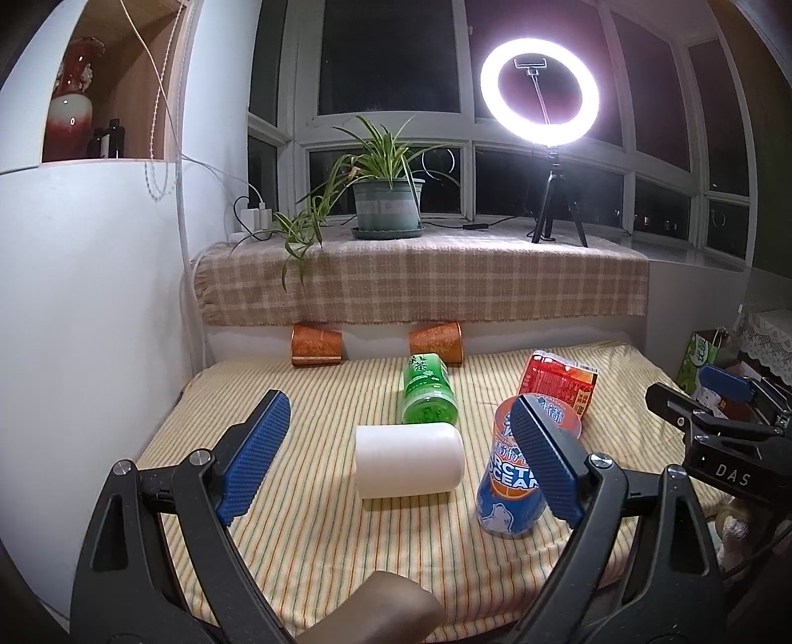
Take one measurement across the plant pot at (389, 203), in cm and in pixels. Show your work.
Actual size ≈ 12.3 cm
Edges: (355, 210), (417, 208)
Apparent size = √((417 − 355)² + (210 − 208)²) = 62 px
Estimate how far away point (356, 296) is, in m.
0.512
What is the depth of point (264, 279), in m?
0.495
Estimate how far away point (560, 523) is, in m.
0.208
